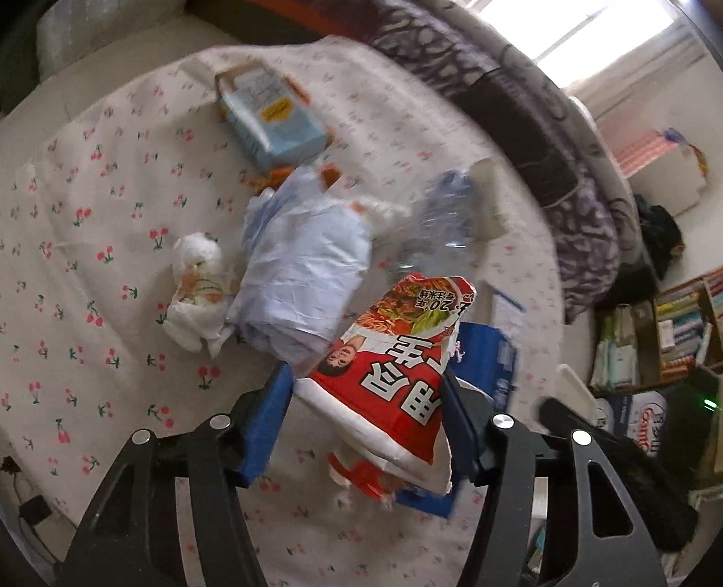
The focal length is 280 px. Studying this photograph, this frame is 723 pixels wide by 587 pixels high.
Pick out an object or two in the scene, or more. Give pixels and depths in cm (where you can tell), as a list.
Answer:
- clear plastic bottle (437, 226)
- white tissue wad (197, 290): 13.7 cm
- cherry-print tablecloth (87, 226)
- light-blue carton (271, 115): 19.0 cm

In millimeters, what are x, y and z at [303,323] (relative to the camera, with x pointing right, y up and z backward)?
(-27, -14, -133)

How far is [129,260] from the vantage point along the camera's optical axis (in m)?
0.143

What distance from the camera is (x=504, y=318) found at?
0.254 metres

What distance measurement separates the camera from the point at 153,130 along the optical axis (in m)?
0.168

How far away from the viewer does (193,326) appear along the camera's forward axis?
0.133 meters

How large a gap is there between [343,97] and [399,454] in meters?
0.342

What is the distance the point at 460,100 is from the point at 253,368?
0.547 metres

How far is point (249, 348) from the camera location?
0.168m

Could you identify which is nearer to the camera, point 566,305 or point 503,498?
point 503,498

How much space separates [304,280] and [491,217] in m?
0.203

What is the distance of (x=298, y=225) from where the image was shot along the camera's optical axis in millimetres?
132

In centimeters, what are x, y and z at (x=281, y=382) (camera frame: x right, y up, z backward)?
(-3.0, -3.3, -9.9)

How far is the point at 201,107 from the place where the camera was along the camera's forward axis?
193 millimetres

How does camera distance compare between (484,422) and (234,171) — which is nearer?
(484,422)

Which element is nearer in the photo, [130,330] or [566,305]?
[130,330]

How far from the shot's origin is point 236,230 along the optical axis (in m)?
0.185

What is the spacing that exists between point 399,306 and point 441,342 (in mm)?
29
